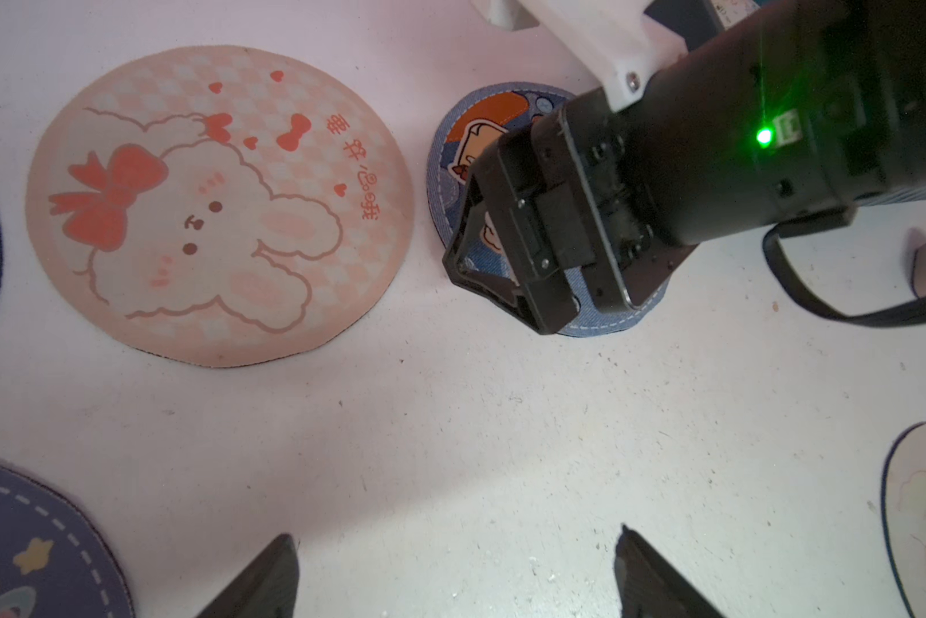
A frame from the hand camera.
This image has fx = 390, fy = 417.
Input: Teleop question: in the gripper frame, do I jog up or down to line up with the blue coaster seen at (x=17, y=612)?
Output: down
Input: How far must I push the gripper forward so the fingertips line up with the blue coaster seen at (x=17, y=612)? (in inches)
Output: 0.8
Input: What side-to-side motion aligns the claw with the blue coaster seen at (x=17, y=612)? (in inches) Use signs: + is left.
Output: +6.1
